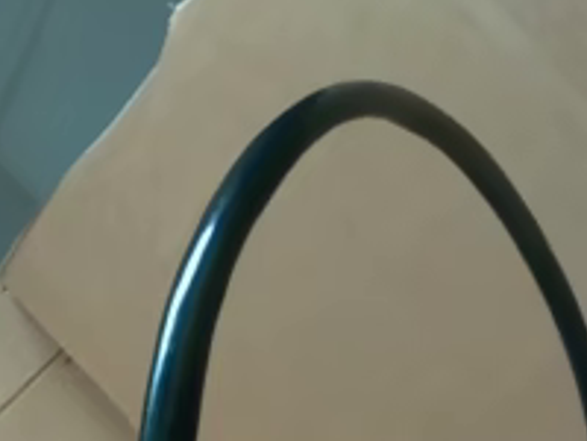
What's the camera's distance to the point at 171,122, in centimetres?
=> Roughly 67.8 cm from the viewpoint.
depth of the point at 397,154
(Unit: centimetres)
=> 59.1 cm.
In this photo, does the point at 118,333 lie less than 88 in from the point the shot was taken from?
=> Yes.
